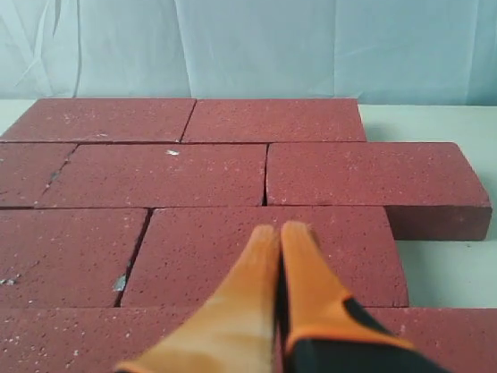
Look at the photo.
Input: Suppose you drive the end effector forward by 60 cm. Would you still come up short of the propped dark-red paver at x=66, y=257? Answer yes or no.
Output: no
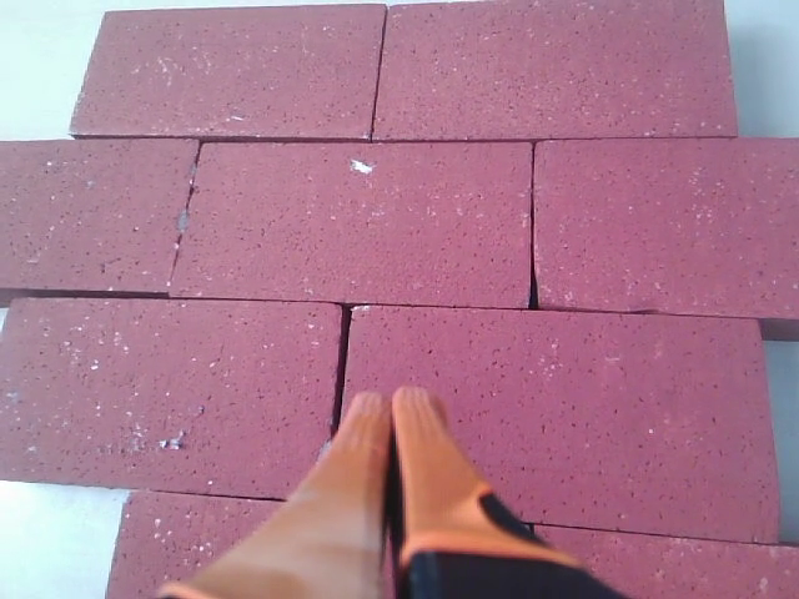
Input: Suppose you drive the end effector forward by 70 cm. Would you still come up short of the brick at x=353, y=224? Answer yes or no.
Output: no
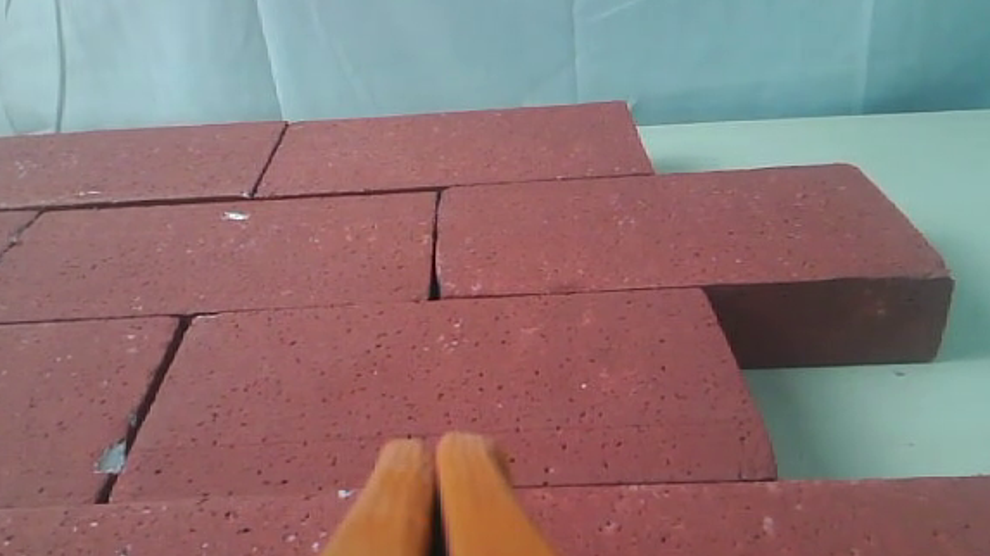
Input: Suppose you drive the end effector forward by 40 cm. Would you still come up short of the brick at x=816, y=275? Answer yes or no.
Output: no
